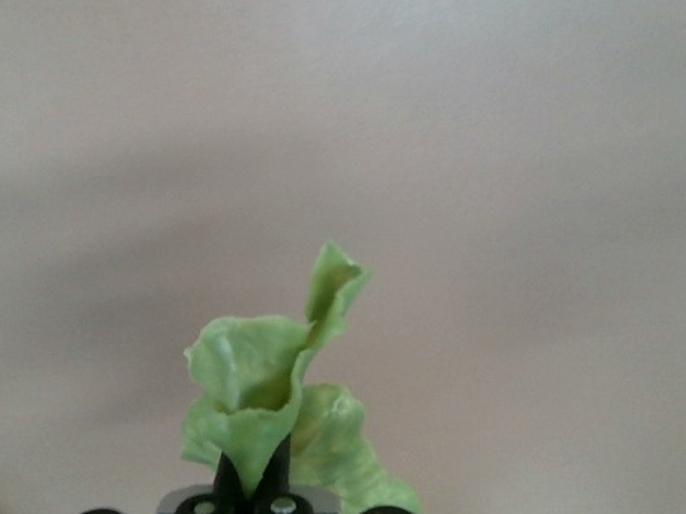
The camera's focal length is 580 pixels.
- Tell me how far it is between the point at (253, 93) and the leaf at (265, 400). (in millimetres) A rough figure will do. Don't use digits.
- two hundred fifty millimetres
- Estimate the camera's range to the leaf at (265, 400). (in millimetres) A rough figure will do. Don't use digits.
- one hundred forty-three millimetres
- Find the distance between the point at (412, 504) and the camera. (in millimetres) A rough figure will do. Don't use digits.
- one hundred seventy-three millimetres
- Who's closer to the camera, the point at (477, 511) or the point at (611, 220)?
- the point at (611, 220)
